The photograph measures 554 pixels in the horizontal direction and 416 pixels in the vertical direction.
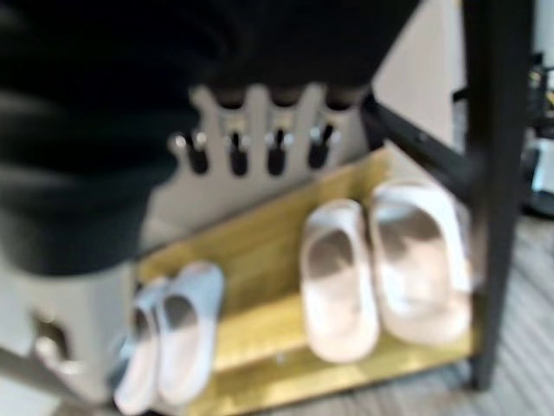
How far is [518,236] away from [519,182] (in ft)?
2.130

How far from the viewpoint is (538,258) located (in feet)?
1.957

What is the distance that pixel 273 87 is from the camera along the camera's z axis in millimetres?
87

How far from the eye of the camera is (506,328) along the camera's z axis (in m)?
0.532

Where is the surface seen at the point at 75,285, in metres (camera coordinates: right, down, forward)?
(-0.066, 0.022, 0.096)

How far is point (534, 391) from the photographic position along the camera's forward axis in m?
0.450

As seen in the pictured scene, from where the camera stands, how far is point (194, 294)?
45.1cm

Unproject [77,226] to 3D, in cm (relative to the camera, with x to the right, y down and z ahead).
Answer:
(-5.3, 0.1, 7.8)

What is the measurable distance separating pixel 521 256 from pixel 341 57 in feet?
2.572

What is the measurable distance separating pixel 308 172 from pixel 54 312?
47.2cm

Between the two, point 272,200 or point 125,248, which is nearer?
point 125,248

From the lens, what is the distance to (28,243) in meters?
0.078

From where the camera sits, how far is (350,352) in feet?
1.037

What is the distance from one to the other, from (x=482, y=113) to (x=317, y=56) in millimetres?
133

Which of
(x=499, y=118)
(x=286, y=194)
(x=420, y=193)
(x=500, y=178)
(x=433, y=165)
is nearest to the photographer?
(x=499, y=118)

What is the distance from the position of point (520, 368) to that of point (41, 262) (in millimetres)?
704

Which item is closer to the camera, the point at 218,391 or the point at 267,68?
the point at 267,68

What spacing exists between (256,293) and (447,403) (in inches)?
15.73

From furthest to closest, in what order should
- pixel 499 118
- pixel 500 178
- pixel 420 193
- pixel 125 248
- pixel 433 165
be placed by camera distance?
pixel 420 193, pixel 433 165, pixel 500 178, pixel 499 118, pixel 125 248

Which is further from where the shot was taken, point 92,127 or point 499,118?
point 499,118

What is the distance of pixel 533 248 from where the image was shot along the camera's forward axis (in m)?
0.616

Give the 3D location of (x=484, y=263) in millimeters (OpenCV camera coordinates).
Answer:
(184, 35, 229)

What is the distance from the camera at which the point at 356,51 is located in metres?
0.076
